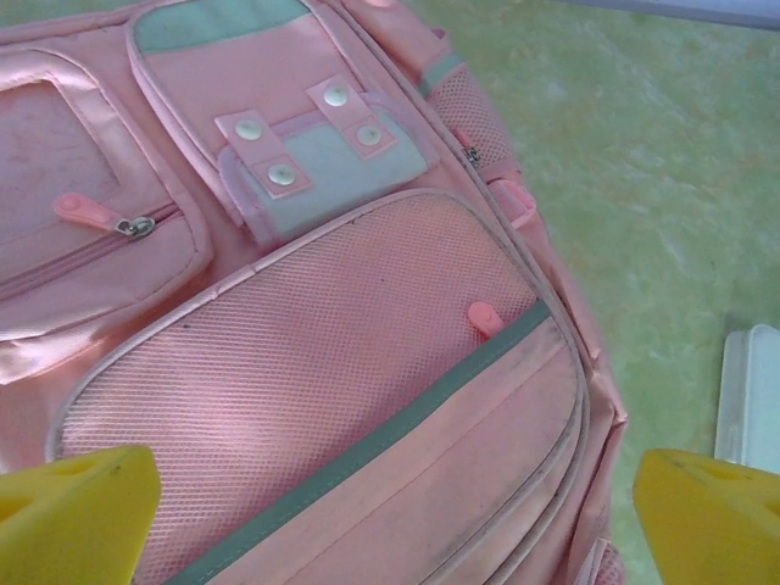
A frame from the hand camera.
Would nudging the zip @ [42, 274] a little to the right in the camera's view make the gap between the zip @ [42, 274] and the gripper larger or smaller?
smaller

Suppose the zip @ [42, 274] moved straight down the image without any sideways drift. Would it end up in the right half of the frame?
no

